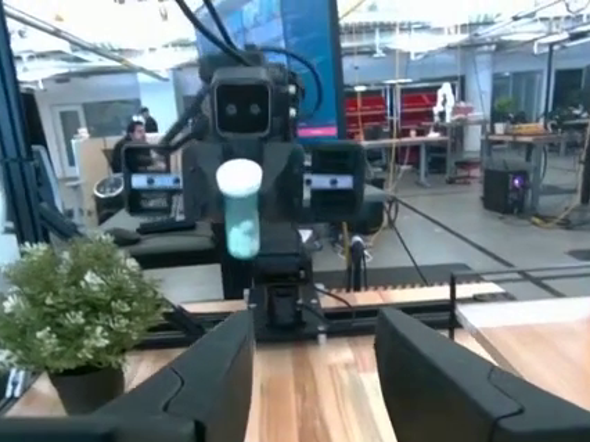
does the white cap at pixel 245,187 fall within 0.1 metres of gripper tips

No.

